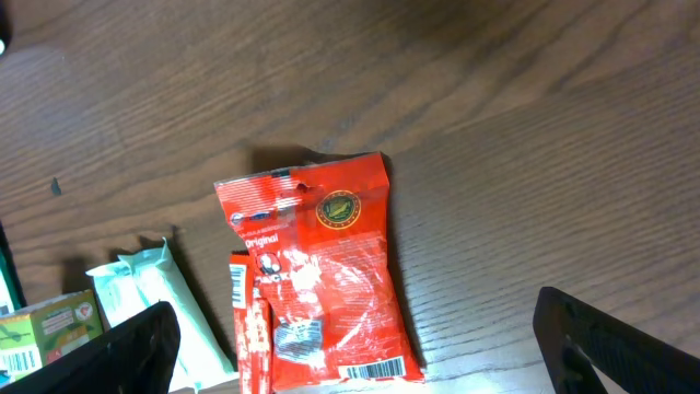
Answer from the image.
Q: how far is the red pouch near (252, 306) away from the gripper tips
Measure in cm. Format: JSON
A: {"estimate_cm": 19.6}
